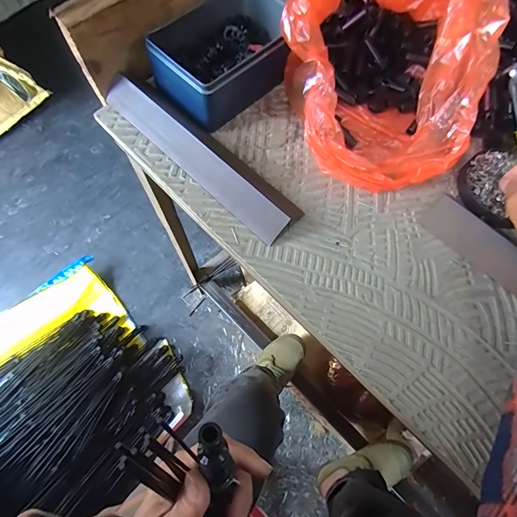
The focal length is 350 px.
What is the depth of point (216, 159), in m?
0.326
